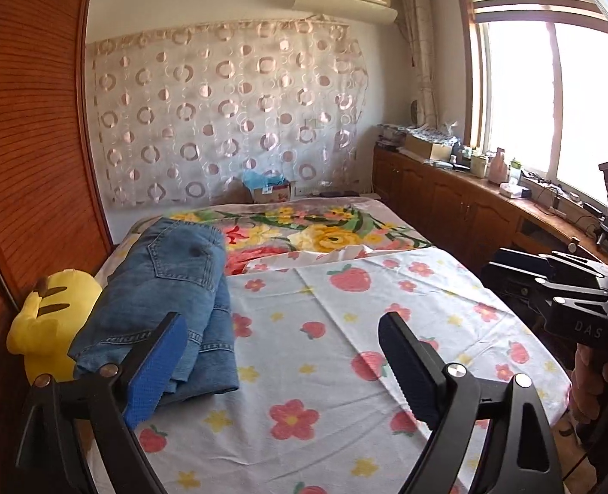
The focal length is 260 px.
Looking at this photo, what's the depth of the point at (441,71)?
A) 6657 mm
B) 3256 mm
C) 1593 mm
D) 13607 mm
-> C
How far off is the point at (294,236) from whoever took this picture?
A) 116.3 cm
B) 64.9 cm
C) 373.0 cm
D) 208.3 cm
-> A
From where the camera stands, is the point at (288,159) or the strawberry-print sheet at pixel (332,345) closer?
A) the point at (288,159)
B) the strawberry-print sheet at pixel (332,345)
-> B
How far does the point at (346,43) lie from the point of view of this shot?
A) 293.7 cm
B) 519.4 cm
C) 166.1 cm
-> C
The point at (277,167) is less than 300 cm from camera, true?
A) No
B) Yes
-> B
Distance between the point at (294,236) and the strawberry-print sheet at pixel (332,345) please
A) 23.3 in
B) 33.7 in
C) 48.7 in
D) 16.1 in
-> B
